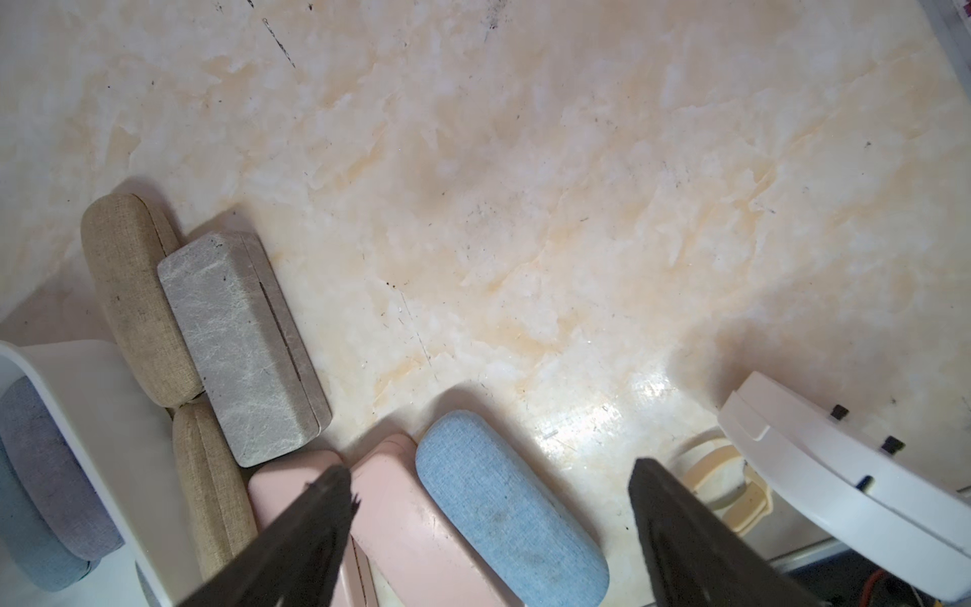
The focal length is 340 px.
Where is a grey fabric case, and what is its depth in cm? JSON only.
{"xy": [247, 350], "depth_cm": 25.3}
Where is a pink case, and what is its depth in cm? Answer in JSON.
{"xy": [433, 570], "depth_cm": 24.9}
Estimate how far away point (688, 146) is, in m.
0.223
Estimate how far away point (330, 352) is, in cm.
28.0
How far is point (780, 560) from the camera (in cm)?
23.8
